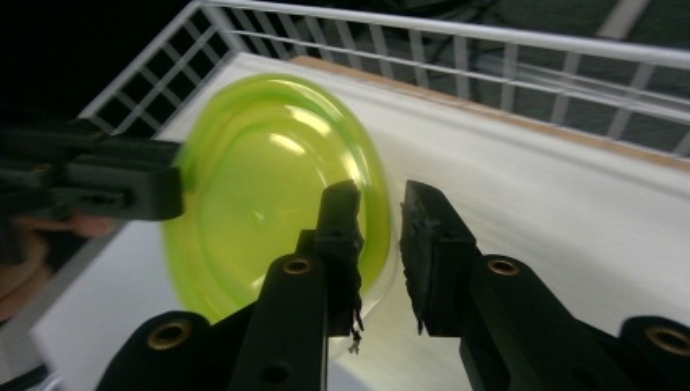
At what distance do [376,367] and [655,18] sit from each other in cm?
164.4

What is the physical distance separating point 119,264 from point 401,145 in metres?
0.490

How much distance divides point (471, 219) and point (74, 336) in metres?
0.555

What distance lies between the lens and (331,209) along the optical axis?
0.085 meters

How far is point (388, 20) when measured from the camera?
0.194 metres

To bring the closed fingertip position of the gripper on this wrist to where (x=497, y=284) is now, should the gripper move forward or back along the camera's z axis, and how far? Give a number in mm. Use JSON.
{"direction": "back", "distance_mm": 50}

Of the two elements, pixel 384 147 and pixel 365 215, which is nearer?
pixel 365 215

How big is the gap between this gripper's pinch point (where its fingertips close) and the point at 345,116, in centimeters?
3.4

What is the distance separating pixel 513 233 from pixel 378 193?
0.094 metres

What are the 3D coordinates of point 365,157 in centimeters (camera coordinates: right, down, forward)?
(0.7, -1.2, 11.1)

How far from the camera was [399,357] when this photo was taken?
0.524 ft

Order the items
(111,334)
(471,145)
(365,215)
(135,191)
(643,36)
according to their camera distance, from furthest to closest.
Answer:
(643,36), (111,334), (471,145), (135,191), (365,215)

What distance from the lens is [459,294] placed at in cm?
7.4

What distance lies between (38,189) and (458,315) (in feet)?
0.523

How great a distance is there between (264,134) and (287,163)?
0.015 m

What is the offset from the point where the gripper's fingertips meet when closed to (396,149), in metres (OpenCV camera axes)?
(0.022, -0.034, 0.099)

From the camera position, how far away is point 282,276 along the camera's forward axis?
64 mm

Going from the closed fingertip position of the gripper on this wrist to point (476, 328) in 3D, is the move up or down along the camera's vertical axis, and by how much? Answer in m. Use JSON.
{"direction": "down", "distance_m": 0.019}

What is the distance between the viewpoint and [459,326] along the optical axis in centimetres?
7.5

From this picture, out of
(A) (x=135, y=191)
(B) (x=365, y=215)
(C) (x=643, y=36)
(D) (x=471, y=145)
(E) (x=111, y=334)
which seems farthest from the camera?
(C) (x=643, y=36)

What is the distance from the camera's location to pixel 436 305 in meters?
0.076

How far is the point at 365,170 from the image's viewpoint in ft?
0.360

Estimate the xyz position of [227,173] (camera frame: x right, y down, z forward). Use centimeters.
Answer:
(-5.0, -0.9, 15.0)

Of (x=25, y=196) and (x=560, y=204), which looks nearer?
(x=25, y=196)

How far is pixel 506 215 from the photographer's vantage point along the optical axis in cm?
17.2

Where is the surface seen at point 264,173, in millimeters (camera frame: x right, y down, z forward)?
(-32, -9, 142)

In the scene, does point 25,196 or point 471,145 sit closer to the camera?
point 25,196
